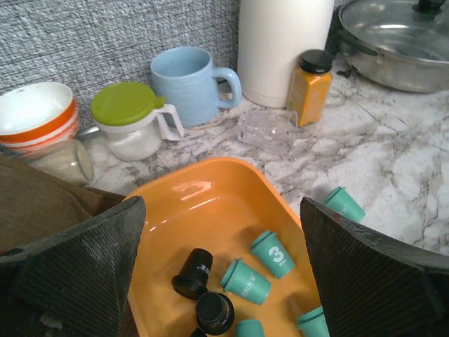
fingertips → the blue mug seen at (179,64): 34 centimeters.
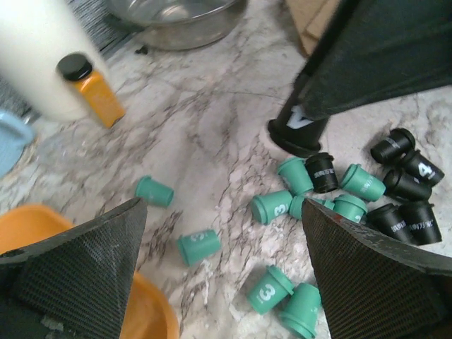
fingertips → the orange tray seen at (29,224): 28 centimeters.
